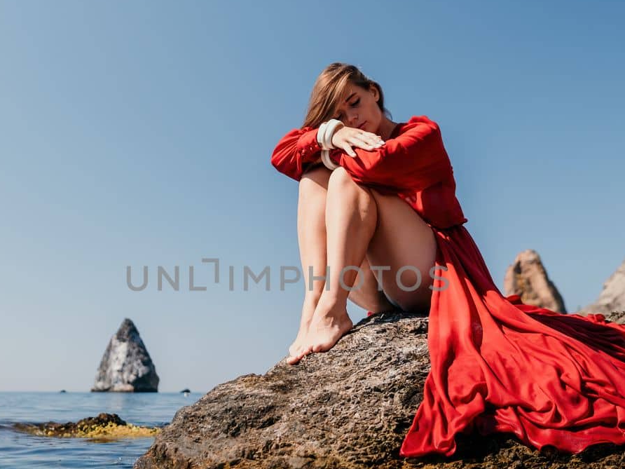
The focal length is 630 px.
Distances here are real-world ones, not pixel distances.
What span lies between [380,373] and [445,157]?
1.44 meters

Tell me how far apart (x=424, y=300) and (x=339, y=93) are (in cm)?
152

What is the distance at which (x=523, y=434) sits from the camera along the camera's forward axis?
10.4 ft

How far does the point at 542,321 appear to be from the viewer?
4.09 meters

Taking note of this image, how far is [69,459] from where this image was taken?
638cm

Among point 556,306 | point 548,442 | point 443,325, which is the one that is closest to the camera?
point 548,442

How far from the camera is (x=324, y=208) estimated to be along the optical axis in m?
4.15

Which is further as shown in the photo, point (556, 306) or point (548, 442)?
point (556, 306)

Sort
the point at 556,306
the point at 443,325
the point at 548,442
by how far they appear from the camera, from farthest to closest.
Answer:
the point at 556,306 → the point at 443,325 → the point at 548,442

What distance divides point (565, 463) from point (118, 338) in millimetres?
66583

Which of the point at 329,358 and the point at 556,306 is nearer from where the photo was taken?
the point at 329,358

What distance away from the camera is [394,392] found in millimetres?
3477

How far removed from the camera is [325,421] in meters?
3.42

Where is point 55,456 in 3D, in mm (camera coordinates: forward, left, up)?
(6583, 2780, -2396)

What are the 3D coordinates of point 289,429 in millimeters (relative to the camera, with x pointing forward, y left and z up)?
(3433, 127, -1077)

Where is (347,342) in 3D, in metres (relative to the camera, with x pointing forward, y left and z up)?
(4.02, -0.22, -0.69)

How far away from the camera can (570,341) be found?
3667 millimetres

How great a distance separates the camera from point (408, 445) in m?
3.24

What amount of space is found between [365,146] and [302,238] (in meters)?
0.78

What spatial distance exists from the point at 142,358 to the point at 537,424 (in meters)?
65.4

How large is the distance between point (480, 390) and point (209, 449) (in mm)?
1527

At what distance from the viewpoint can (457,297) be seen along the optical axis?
3908 millimetres

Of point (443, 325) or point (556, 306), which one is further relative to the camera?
point (556, 306)
